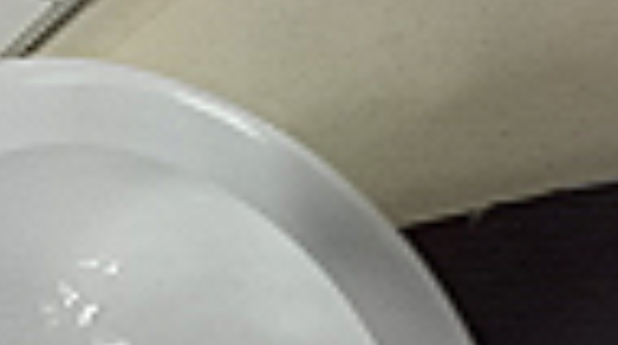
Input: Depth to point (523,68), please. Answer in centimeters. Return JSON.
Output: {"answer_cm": 78.0}
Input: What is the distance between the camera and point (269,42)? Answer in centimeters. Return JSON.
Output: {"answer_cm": 102.1}
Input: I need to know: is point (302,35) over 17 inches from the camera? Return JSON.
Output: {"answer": true}
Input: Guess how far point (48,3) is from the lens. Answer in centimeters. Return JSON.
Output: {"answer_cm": 116.0}
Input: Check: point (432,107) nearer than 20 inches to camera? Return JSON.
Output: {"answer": false}
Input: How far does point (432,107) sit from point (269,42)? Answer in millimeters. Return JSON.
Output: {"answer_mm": 334}
